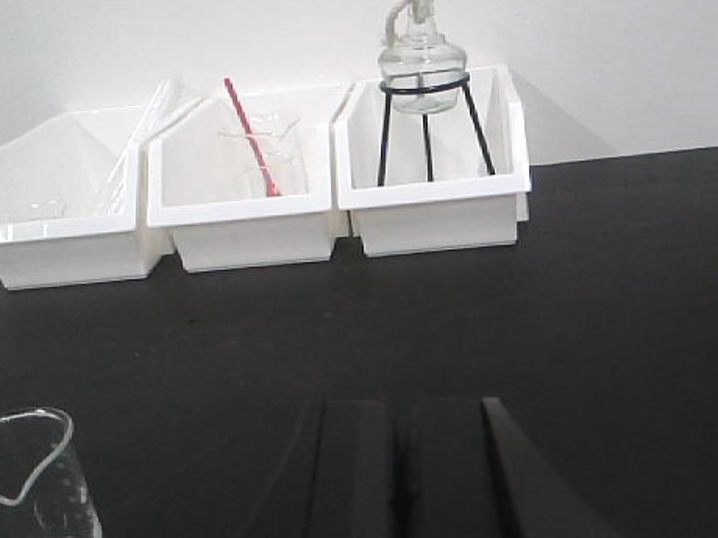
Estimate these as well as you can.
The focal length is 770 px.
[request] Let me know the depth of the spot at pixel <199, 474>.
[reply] In this image, the depth of the spot at pixel <199, 474> is roughly 425 millimeters.
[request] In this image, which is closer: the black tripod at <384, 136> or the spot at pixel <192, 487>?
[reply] Looking at the black tripod at <384, 136> and the spot at pixel <192, 487>, the camera sits closer to the spot at pixel <192, 487>.
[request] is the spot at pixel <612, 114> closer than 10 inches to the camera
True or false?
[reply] False.
